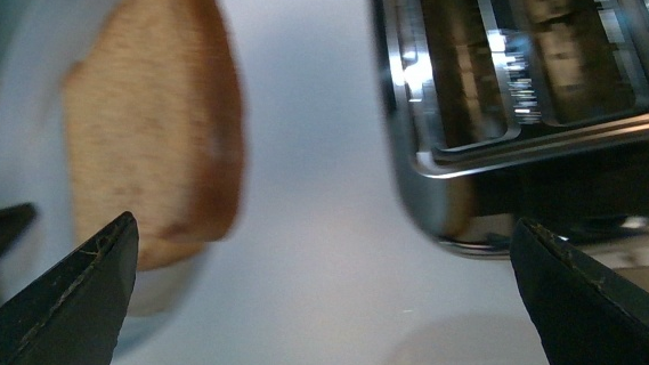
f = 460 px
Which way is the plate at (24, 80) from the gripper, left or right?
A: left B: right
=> A: left
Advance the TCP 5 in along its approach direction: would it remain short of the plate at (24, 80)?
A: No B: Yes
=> B: Yes
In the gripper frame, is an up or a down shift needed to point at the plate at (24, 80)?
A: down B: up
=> A: down
